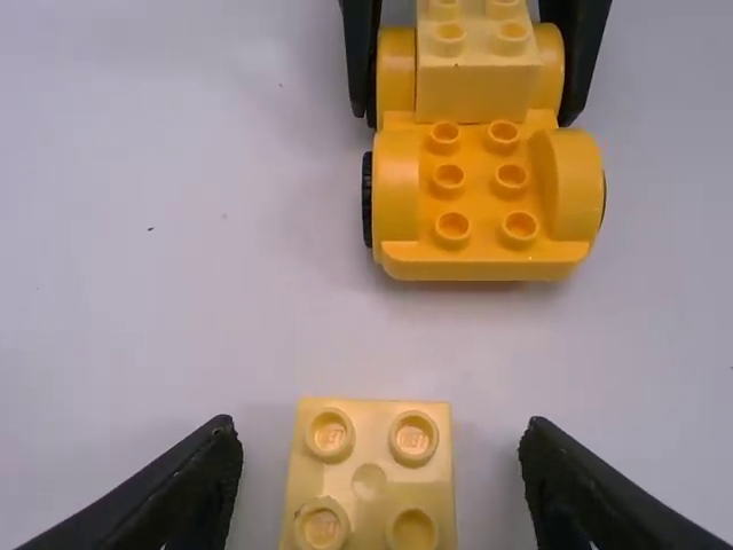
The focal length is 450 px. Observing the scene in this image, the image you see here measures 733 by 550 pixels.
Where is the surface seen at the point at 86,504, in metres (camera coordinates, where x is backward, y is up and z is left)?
(-0.101, -0.052, 0.066)

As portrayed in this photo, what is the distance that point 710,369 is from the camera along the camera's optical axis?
114 mm

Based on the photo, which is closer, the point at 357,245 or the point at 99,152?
the point at 357,245

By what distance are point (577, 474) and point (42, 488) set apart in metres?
0.116

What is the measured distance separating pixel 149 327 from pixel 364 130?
0.316 ft

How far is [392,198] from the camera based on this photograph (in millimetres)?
108

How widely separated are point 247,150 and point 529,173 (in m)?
0.095

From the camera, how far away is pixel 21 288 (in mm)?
130

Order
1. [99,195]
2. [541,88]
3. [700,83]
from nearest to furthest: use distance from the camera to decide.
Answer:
[541,88] < [99,195] < [700,83]

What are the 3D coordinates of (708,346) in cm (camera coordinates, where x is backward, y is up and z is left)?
(-11.7, -1.8, -8.8)

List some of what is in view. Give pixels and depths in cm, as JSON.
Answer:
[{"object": "pale yellow block", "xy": [373, 481], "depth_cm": 8.3}]

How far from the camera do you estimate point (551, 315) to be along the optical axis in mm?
123

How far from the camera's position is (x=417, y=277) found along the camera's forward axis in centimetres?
11.6

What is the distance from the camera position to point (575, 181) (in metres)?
0.105

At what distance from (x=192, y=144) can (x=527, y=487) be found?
148 mm

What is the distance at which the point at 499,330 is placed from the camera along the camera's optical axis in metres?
0.121

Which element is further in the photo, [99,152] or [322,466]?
[99,152]

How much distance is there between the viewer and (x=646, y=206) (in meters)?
0.140
